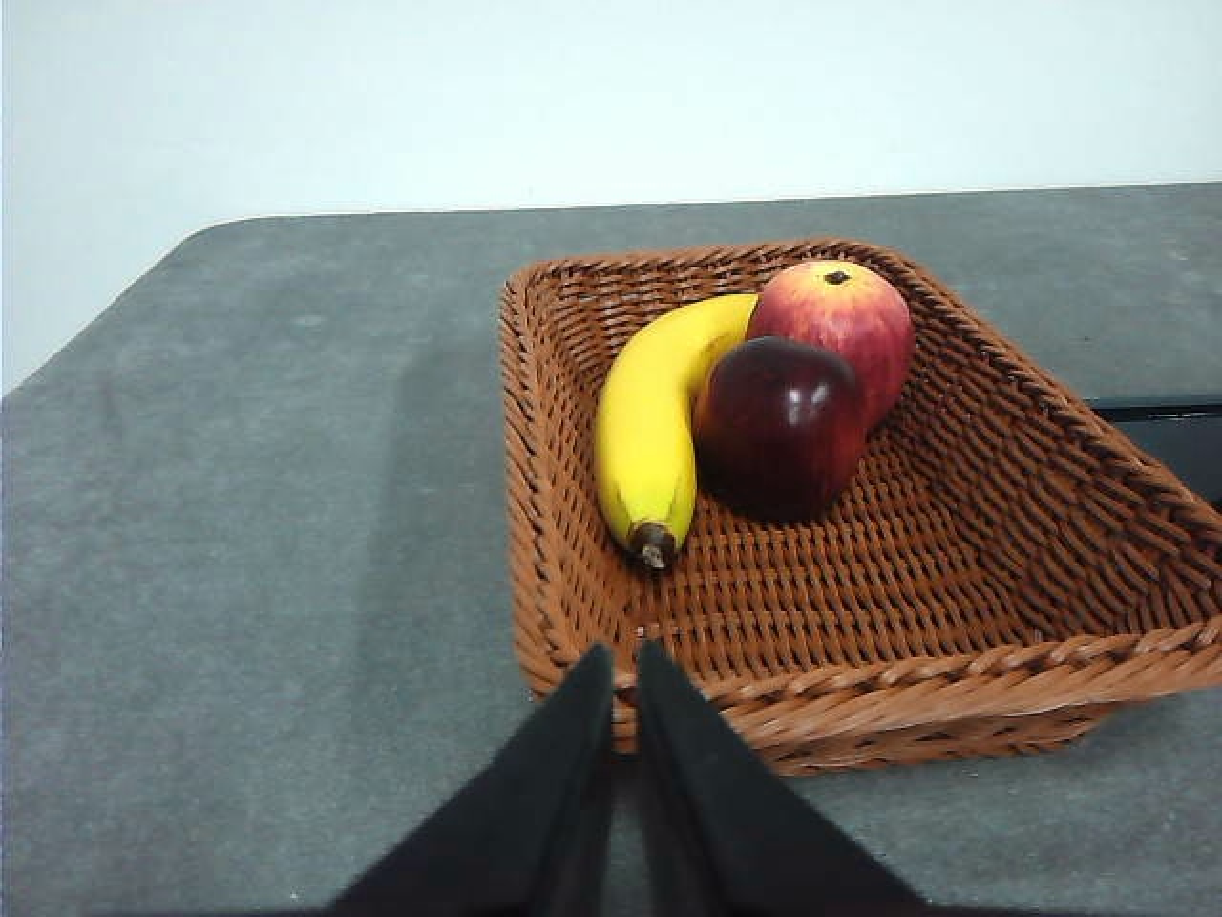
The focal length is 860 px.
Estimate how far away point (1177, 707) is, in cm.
26.4
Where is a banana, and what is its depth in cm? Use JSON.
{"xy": [642, 421], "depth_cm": 31.5}
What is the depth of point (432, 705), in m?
0.269
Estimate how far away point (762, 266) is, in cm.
42.9
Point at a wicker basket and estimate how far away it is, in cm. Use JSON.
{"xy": [1007, 581], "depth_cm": 29.3}
